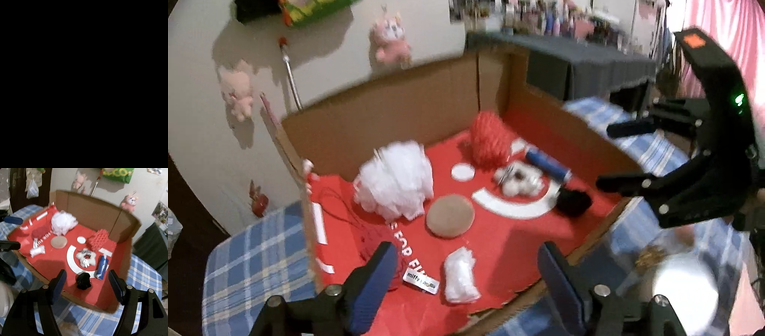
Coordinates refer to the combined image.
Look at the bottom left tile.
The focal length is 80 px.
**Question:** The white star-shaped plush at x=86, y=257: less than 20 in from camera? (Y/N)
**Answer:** Y

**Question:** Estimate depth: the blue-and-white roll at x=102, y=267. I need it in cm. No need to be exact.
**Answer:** Approximately 21 cm.

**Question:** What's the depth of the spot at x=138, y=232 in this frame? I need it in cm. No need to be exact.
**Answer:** It's 95 cm away.

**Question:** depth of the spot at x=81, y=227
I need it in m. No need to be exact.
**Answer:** 0.33 m or so.

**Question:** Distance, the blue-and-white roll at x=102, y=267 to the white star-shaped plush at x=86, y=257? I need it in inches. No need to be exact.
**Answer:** Roughly 2 in.

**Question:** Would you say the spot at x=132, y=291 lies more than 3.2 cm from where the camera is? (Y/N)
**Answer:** Y

